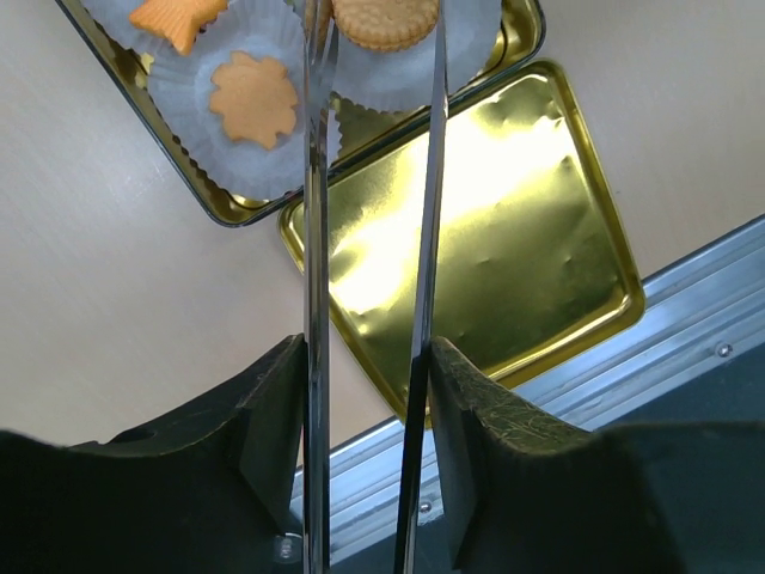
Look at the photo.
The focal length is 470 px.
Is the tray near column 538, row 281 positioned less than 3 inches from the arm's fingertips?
No
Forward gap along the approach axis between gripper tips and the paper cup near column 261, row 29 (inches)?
6.0 inches along the approach axis.
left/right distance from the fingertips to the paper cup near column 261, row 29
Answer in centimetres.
5.2 centimetres to the left.
